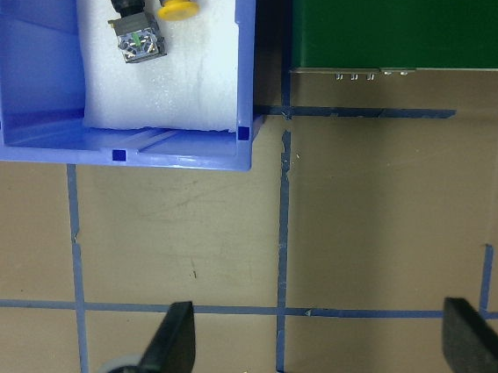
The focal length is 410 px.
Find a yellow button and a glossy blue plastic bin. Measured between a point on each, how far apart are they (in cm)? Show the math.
Yellow button: pixel (178, 8), depth ≈ 36.9 cm
Glossy blue plastic bin: pixel (41, 70), depth ≈ 36.1 cm
Difference in the image plane ≈ 13.3 cm
Depth difference = 36.9 - 36.1 = 0.8 cm
Straight-line distance = sqrt(difference in the image plane^2 + depth difference^2) = sqrt(13.3^2 + 0.8^2) = 13.3 cm
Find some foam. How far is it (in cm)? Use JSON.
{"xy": [184, 89], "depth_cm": 40.1}
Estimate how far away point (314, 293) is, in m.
0.48
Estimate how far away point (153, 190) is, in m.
0.45
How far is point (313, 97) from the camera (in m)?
0.44
